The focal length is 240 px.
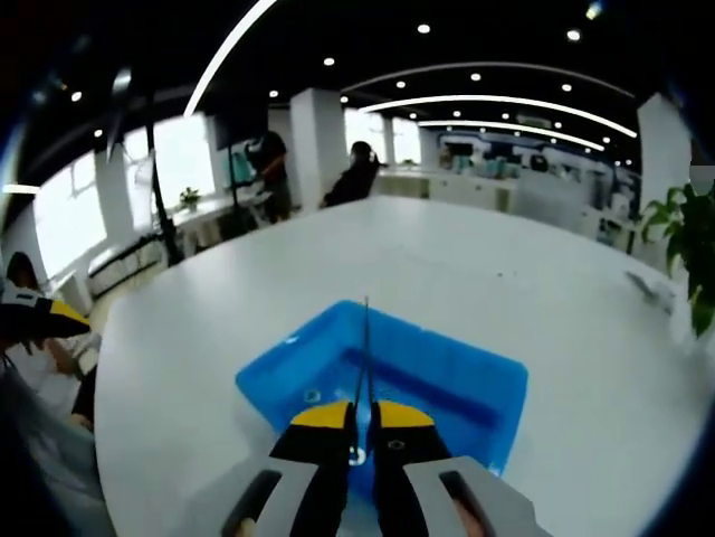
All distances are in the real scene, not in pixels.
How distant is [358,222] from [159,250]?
2.020 m

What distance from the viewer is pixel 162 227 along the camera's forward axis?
555 mm

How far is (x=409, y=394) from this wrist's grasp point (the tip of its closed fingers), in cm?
6.9

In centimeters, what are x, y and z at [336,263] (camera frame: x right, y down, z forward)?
(-4.4, -3.8, 42.3)

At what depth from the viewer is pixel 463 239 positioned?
0.501 m

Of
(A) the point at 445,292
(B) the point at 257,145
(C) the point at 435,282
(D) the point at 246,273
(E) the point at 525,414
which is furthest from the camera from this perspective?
(B) the point at 257,145

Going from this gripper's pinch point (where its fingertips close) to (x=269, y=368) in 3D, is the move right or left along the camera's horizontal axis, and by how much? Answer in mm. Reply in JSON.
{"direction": "left", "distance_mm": 72}

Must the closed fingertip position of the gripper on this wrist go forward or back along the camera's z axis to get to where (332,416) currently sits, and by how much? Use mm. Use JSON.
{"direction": "back", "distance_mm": 42}

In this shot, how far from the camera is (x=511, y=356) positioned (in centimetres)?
20.0

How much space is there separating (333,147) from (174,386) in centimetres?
430.9

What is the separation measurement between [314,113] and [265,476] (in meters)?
4.264

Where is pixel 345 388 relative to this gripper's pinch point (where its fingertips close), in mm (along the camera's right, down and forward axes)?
(-17, 27, 63)

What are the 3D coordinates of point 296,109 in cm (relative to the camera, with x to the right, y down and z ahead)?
(-114.4, -311.5, 323.4)

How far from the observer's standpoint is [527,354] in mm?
198

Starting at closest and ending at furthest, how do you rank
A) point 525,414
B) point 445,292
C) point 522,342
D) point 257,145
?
point 525,414, point 522,342, point 445,292, point 257,145

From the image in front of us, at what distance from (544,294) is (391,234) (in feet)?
1.205

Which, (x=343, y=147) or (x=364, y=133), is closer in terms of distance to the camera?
(x=343, y=147)

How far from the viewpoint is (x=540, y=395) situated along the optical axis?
152mm

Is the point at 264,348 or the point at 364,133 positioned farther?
the point at 364,133

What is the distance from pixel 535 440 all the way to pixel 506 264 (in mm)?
337

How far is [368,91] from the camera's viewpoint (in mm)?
3570

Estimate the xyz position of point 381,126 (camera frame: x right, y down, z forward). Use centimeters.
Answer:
(50.6, -392.2, 492.9)

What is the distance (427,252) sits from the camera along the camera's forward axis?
44.4 centimetres

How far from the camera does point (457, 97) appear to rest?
127.24 inches

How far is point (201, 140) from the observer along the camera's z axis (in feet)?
9.357

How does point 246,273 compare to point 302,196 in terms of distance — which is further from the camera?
point 302,196

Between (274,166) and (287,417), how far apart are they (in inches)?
96.08
